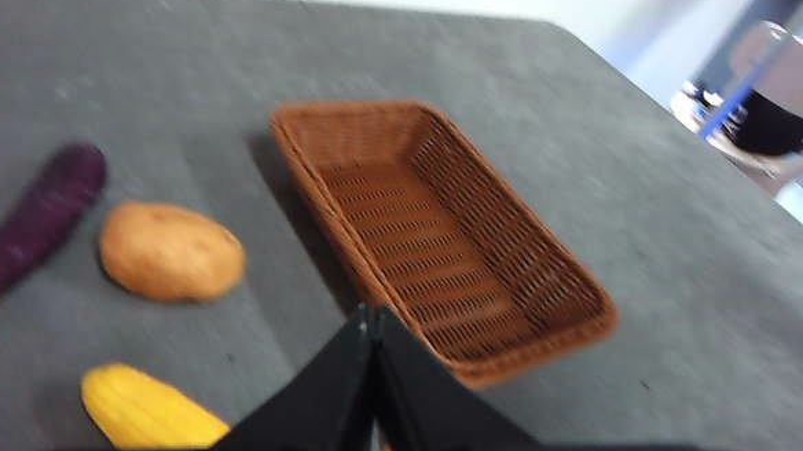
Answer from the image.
[request] How far to go forward till I'm level with the basket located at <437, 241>?
[reply] I'd say 0.395 m.
[request] Along the gripper's pointing direction, how far is the fingertip plane from the yellow vegetable located at <140, 413>?
[reply] About 0.154 m along the axis.
[request] Should the TCP slide left or right to align with the yellow vegetable located at <140, 413>?
[reply] I'm going with left.
[request] How much space is there between your fingertips and the eggplant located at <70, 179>?
[reply] Distance is 0.369 m.
[request] Determine the left-right offset of the tan potato from the fingertips.
[reply] Roughly 0.133 m to the left for the tan potato.
